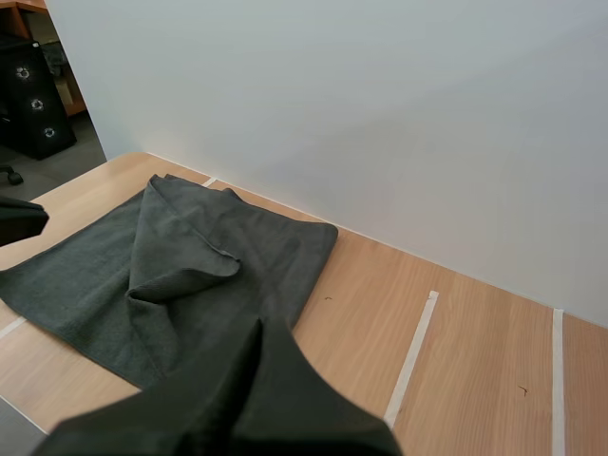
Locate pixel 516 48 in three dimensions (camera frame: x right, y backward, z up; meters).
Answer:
(0.210, -0.365, 0.183)

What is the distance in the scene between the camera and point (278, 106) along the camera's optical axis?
544 millimetres

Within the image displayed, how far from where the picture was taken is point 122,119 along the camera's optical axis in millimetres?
747

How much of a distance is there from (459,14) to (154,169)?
58.7 centimetres

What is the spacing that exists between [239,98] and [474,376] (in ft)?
1.651

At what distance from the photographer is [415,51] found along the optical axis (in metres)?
0.412

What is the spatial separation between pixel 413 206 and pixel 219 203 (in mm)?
328

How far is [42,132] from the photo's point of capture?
1.986m

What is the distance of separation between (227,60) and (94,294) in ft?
1.236

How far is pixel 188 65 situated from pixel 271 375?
61.1cm

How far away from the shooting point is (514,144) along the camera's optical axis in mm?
418

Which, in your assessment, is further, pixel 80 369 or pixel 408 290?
pixel 408 290

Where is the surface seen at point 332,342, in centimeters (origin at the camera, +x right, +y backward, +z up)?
(3.3, -45.6, -13.7)

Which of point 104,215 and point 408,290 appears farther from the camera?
point 104,215

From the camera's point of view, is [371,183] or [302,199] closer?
[371,183]

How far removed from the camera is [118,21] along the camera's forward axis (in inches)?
23.54

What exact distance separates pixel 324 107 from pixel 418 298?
0.297 m

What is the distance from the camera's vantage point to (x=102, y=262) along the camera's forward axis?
0.530 metres

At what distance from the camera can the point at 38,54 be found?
72.28 inches

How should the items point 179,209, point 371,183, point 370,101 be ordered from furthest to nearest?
1. point 179,209
2. point 371,183
3. point 370,101

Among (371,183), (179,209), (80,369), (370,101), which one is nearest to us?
(80,369)

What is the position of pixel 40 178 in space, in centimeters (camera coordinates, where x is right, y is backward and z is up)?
(-137.7, -188.7, 27.8)

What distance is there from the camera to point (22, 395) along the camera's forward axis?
1.253 ft
